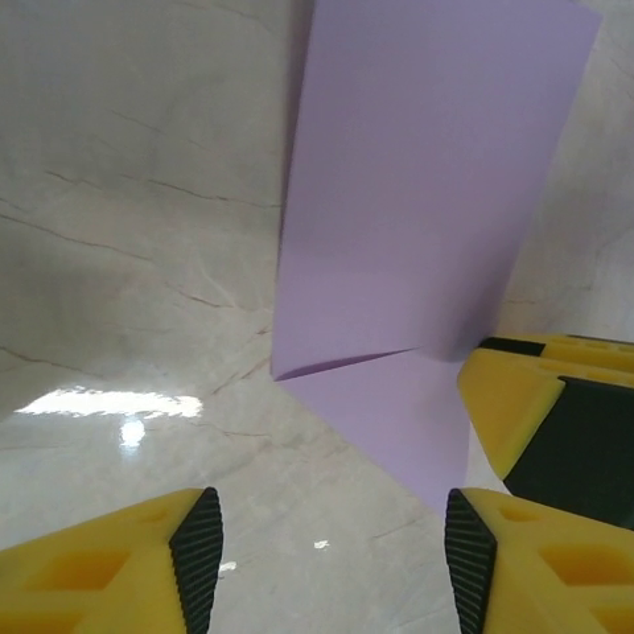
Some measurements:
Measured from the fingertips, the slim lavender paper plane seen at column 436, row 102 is 10 centimetres away.
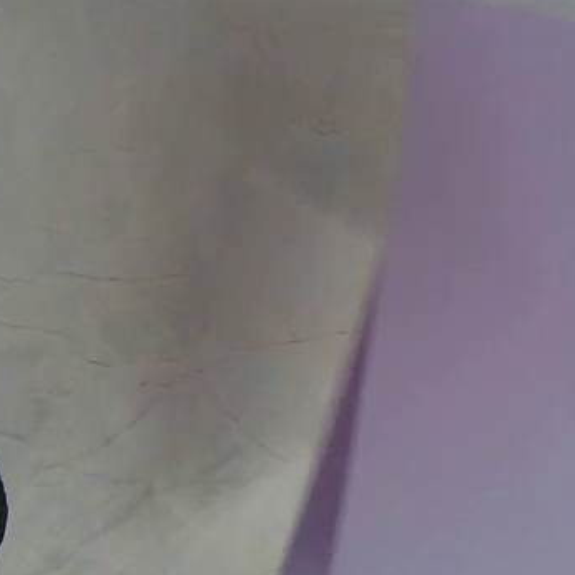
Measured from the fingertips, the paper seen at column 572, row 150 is 9 centimetres away.
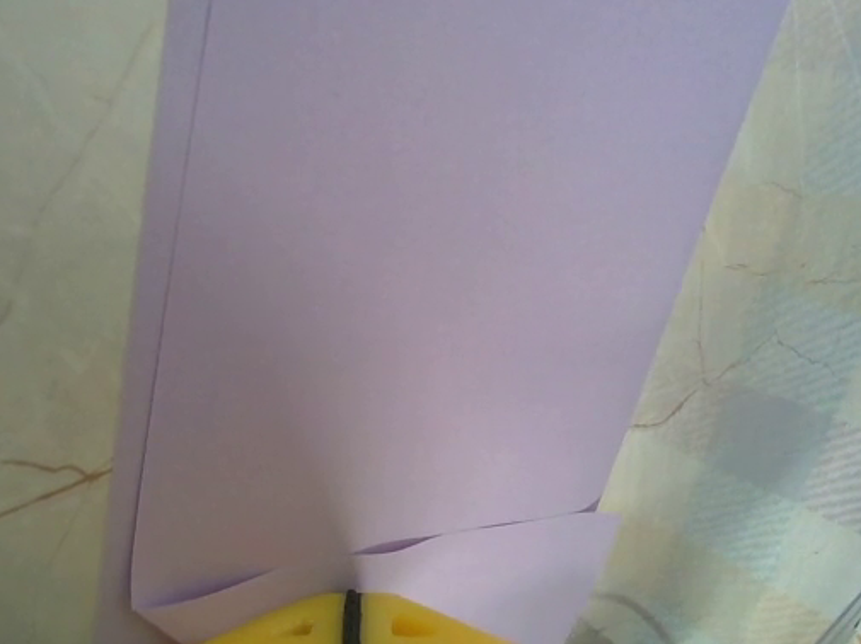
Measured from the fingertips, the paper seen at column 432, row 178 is 6 centimetres away.
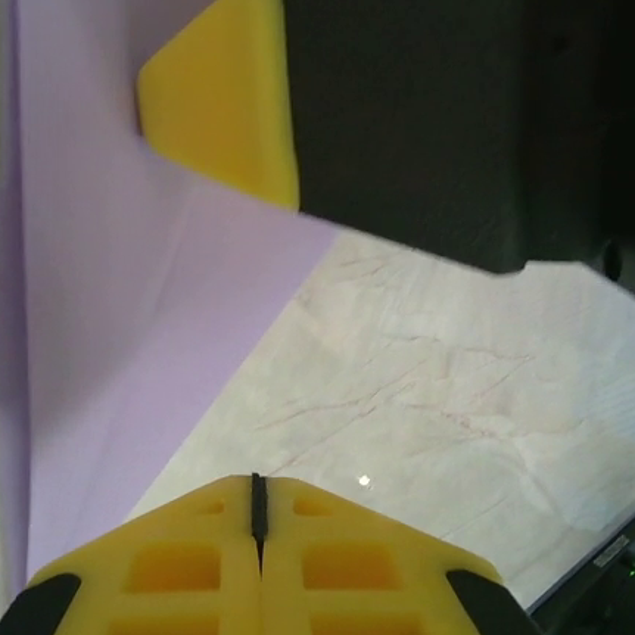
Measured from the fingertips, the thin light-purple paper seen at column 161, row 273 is 5 centimetres away.
